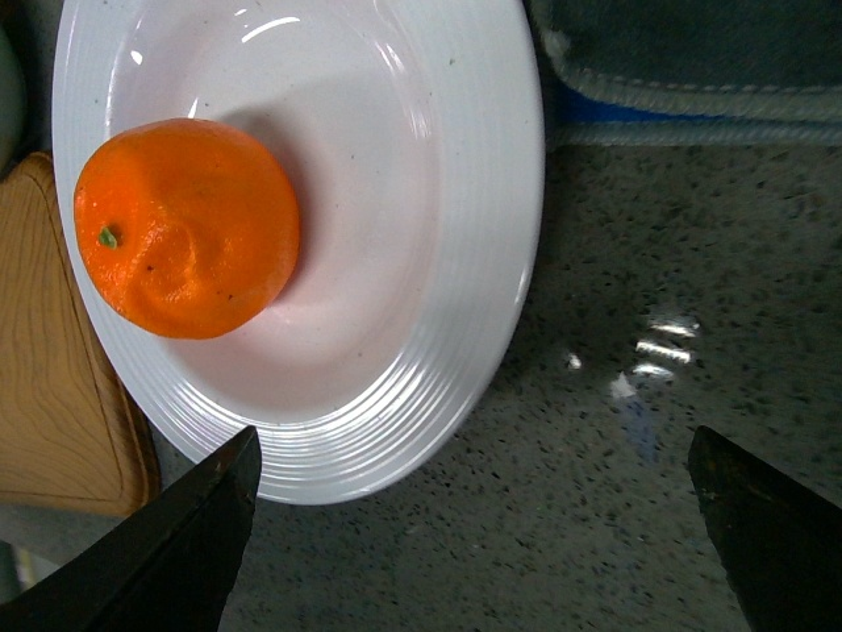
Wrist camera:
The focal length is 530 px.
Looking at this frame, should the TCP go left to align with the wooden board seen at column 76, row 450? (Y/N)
Y
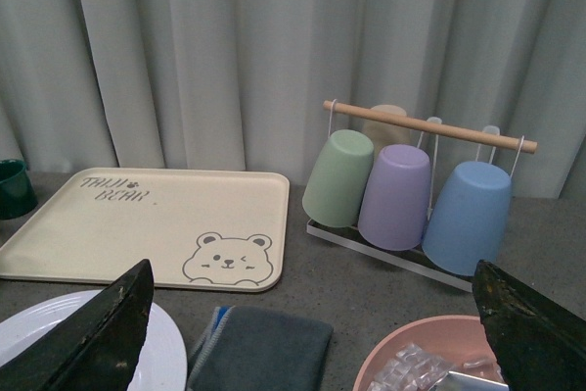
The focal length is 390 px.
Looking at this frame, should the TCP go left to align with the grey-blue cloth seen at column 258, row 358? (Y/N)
Y
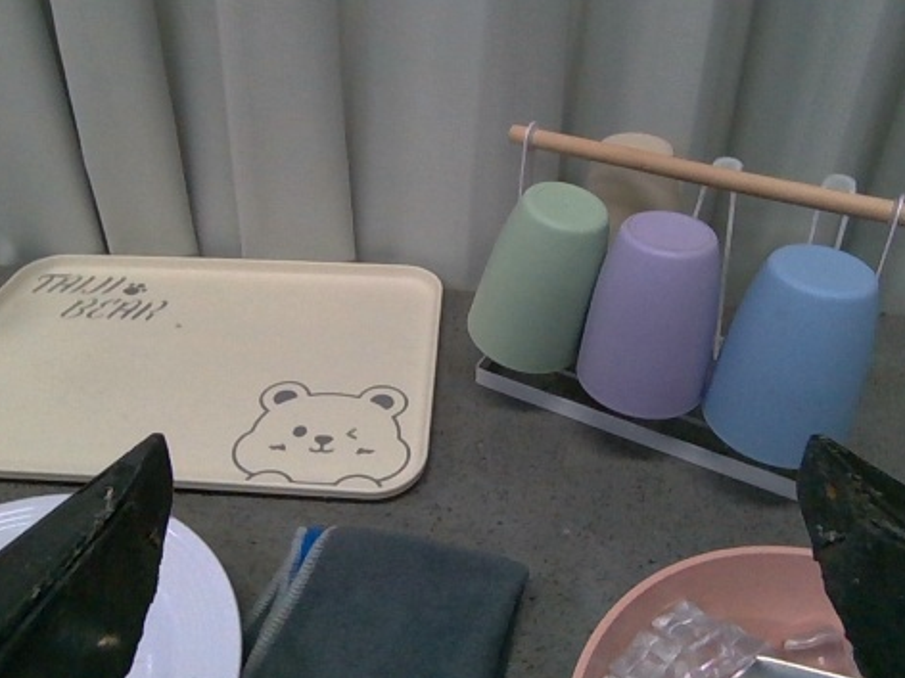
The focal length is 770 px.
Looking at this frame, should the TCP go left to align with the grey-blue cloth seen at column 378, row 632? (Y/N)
Y
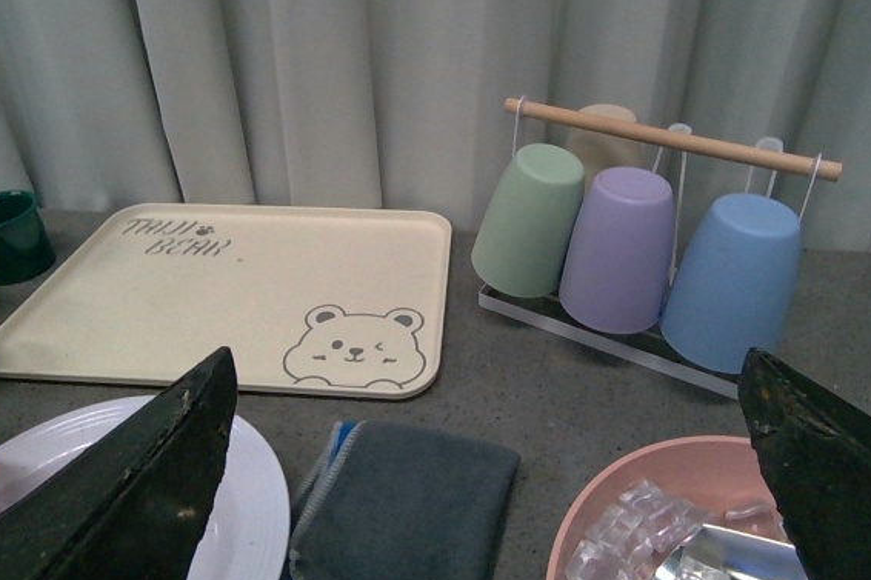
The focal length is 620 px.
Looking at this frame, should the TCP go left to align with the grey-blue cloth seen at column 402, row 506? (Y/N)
Y
